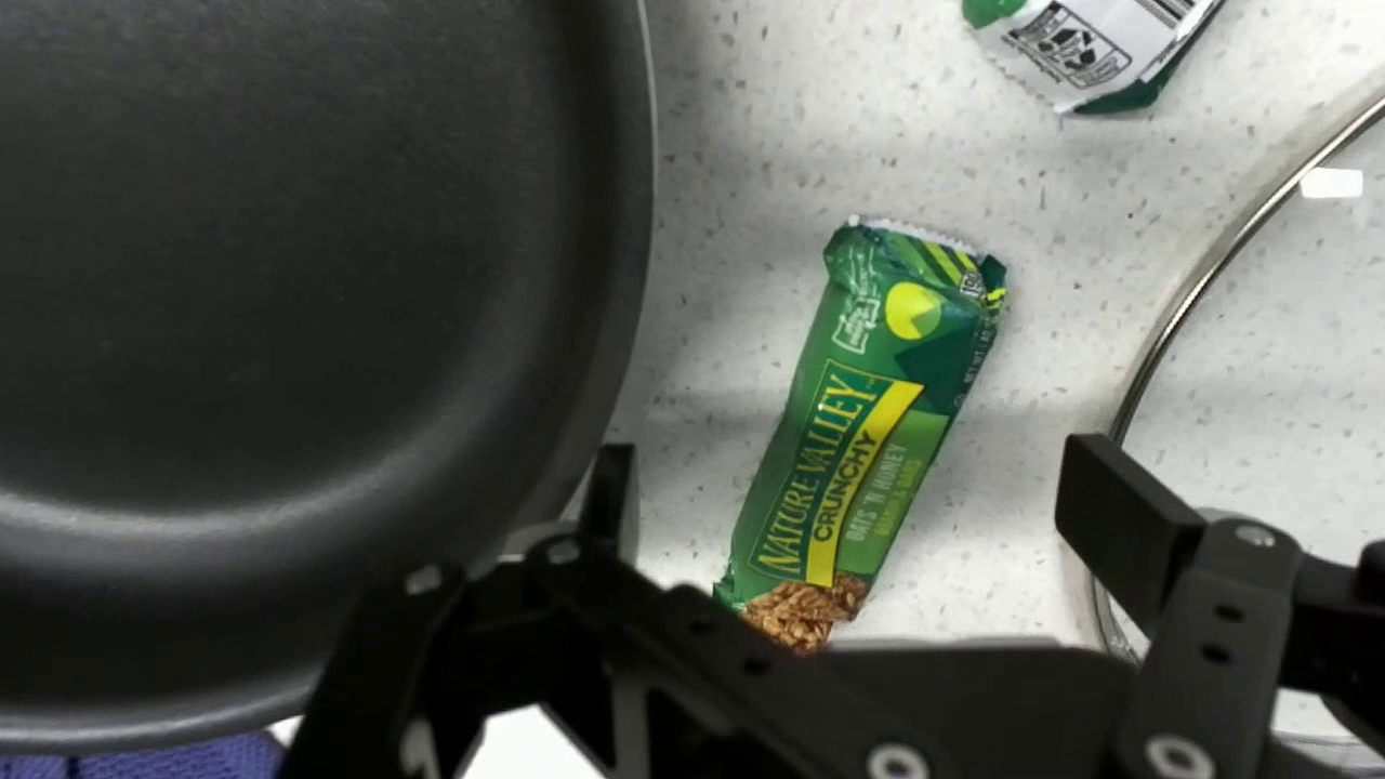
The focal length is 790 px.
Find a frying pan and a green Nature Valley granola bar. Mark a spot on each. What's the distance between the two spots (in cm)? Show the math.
Frying pan: at (329, 185), depth ≈ 18.6 cm
Green Nature Valley granola bar: at (901, 333), depth ≈ 18.6 cm
Offset in the image plane ≈ 13.9 cm
Depth offset = 18.6 - 18.6 = 0.0 cm
Distance = √(offset in the image plane² + depth offset²) = √(13.9² + 0.0²) = 13.9 cm
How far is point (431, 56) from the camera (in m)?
0.174
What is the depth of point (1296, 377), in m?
0.223
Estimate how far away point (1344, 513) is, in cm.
24.5
